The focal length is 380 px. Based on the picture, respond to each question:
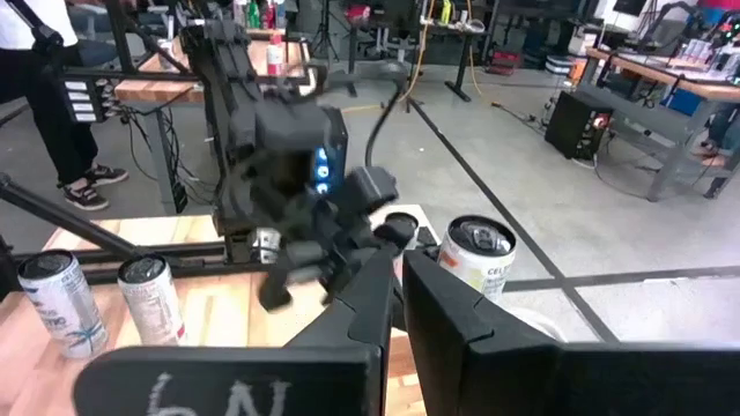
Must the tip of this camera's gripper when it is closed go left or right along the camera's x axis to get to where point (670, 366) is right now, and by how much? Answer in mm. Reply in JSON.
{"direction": "right", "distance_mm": 18}

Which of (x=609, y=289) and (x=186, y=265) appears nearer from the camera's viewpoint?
(x=186, y=265)

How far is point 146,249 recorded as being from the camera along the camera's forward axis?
2.068 ft

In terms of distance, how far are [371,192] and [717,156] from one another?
3.66m

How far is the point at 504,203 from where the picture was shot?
101.58 inches

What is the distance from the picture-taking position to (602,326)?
1743mm

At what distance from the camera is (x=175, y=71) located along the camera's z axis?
160.8 cm

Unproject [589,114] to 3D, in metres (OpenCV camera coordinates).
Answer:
(1.836, -0.746, 3.091)

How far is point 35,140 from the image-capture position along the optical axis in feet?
8.70

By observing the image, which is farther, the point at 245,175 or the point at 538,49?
the point at 538,49

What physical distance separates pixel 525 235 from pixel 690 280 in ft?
2.92

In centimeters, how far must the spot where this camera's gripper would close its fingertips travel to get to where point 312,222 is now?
23.1

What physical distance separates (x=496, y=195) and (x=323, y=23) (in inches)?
113.45

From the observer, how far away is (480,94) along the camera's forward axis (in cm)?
475.6

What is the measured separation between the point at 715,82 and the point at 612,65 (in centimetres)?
90.7

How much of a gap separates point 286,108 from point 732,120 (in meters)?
3.65

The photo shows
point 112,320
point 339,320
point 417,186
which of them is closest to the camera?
point 339,320

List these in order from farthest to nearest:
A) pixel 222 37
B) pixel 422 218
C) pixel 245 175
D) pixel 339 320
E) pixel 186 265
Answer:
pixel 422 218
pixel 186 265
pixel 222 37
pixel 245 175
pixel 339 320

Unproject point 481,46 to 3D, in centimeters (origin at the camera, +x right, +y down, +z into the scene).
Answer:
(157.8, -219.2, 518.3)

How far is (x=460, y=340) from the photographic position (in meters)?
0.06

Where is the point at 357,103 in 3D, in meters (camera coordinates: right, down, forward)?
(-0.102, -1.048, 3.883)

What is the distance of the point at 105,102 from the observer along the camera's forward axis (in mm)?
1517

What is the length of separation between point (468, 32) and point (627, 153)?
1973mm

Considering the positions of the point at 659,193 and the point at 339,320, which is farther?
the point at 659,193

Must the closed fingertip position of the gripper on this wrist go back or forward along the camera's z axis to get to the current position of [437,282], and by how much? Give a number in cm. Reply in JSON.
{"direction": "back", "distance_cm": 2.7}

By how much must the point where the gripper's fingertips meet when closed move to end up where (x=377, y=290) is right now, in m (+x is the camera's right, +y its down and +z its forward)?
(-0.009, -0.001, -0.031)

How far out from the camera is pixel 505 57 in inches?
204.81
